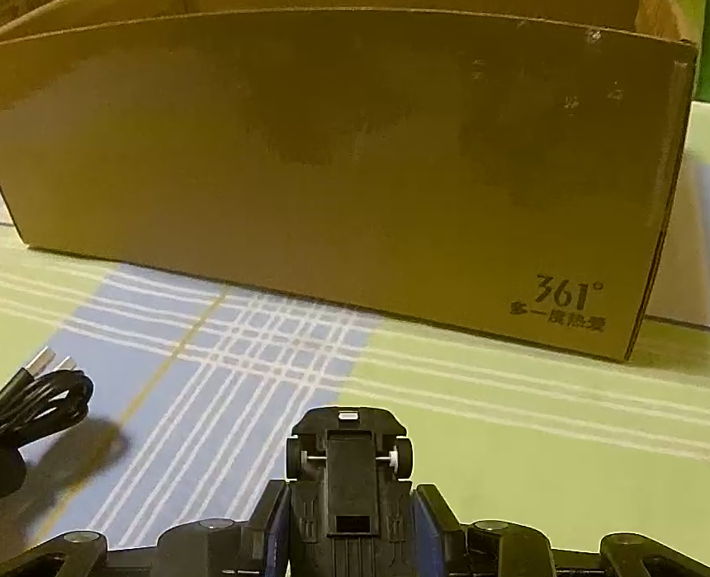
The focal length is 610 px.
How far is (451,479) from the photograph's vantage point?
0.195 metres

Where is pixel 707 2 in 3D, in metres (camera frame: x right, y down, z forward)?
(0.276, -0.233, 0.394)

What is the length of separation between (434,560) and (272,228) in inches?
7.12

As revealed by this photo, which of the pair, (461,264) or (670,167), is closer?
(670,167)

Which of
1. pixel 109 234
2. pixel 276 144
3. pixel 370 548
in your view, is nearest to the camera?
pixel 370 548

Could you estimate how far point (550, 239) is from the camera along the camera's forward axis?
210mm

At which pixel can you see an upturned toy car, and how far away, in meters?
(350, 523), 0.120 meters

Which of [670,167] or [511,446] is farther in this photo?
[511,446]

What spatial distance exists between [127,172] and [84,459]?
129 millimetres

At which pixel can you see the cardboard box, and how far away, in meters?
(354, 168), 0.222 meters

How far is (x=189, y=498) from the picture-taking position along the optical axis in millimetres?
195

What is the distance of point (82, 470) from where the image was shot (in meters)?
0.206

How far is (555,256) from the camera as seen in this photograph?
0.700 feet

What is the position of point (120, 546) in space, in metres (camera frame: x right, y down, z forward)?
(-0.077, 0.083, 0.179)

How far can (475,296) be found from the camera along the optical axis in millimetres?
238

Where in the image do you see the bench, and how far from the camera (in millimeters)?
[519,441], 205 millimeters

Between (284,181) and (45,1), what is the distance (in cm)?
125.0

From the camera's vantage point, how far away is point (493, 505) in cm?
18.5

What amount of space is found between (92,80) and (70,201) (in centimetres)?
7.8

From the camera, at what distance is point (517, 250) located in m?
0.218
